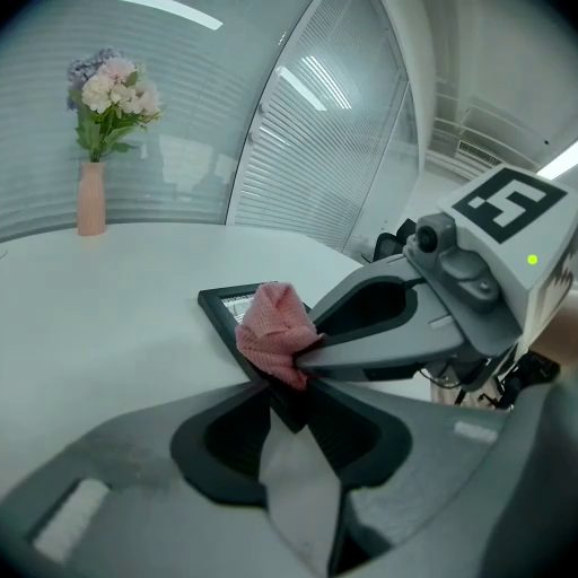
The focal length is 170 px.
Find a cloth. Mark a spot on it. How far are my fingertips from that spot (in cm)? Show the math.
Where the fingertips would meet: at (293, 368), depth ≈ 11.0 cm
Cloth: at (274, 330), depth ≈ 11.2 cm
Ahead = object depth − fingertip depth = 11.2 − 11.0 = 0.2 cm
Right of the fingertips ≈ -1.3 cm
Down from the fingertips ≈ -2.6 cm
Straight-line distance = √(ahead² + right² + down²) = √(0.2² + (-1.3)² + (-2.6)²) = 2.9 cm
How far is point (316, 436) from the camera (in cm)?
6.8
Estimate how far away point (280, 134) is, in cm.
44.6
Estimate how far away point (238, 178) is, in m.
0.45
